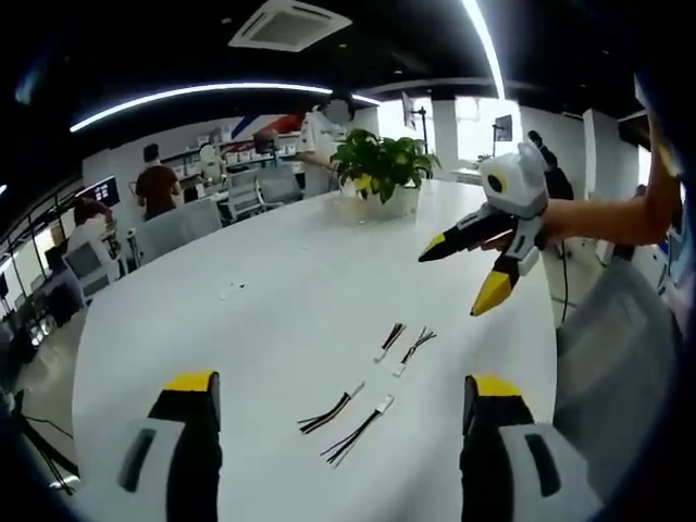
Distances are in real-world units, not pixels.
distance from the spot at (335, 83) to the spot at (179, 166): 4.21 m
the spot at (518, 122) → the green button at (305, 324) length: no green button visible
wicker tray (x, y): not visible
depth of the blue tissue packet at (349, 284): not found
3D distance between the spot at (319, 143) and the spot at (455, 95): 5.15 m
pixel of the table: (272, 294)
